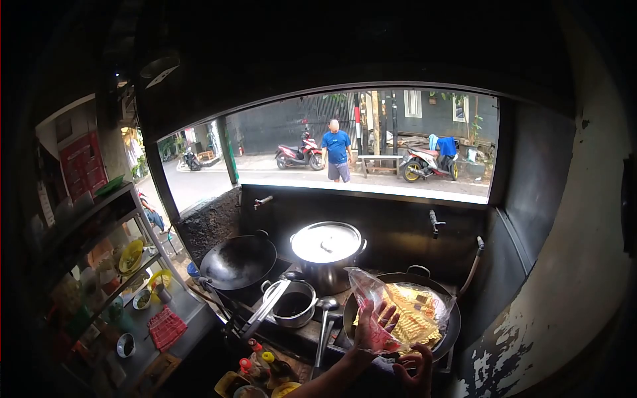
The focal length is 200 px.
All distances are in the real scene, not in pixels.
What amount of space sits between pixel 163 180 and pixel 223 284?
68.4 cm

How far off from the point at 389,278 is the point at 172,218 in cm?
120.4

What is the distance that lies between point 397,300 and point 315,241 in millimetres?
459

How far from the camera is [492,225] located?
700 mm

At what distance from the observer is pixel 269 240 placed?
117.1 cm

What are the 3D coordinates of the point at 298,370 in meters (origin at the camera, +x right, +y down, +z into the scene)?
(-0.110, 0.645, 0.603)

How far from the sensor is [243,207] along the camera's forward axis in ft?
4.361

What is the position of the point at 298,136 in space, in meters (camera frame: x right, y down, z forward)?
(-1.026, -2.599, 7.171)

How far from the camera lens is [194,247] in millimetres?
1042

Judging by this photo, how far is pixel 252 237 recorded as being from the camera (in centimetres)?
118.0

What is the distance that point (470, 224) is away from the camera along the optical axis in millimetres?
781

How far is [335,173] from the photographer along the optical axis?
3.767m

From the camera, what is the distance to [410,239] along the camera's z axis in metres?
0.906

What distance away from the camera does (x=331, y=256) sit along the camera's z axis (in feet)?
2.845

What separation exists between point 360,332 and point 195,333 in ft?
2.975

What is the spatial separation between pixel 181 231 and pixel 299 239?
0.718 metres

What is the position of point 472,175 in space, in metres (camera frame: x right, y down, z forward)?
(3.267, -0.687, 3.657)
